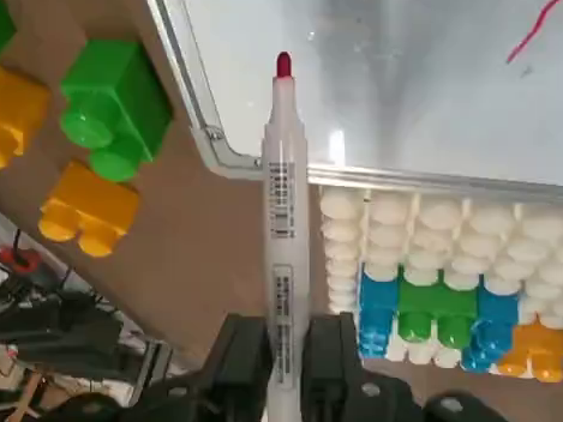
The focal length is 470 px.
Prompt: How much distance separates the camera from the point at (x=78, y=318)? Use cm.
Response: Around 76.2 centimetres

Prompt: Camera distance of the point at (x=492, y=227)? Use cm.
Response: Around 27.6 centimetres

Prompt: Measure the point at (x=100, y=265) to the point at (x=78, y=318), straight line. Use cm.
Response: Around 22.1 centimetres

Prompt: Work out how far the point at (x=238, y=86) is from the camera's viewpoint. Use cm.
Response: Around 23.4 centimetres

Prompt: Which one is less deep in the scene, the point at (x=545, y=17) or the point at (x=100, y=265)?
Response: The point at (x=545, y=17)

